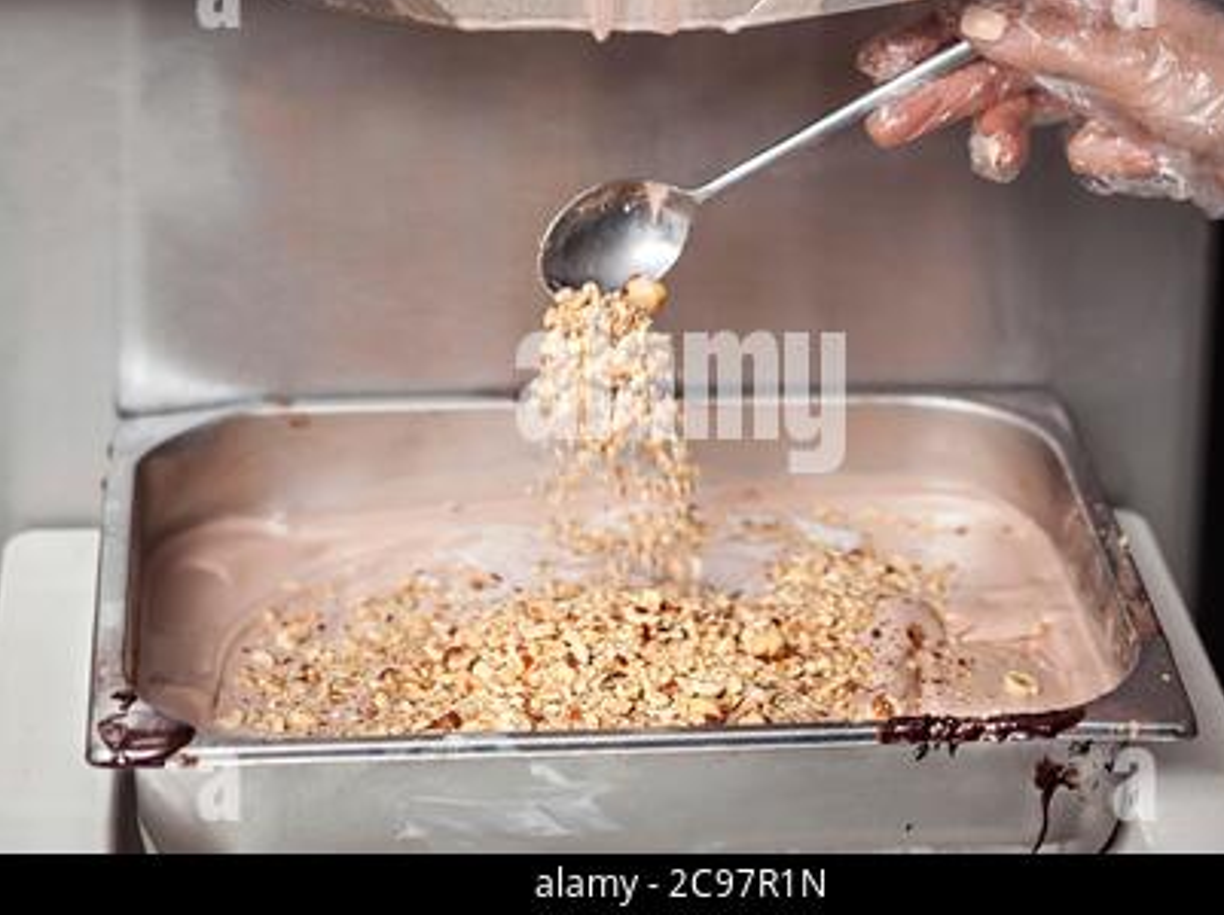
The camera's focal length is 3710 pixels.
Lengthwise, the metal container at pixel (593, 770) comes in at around 0.34 m.
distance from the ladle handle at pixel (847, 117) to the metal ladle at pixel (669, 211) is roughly 0.08 m
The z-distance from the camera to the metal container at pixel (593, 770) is 1.14 m.
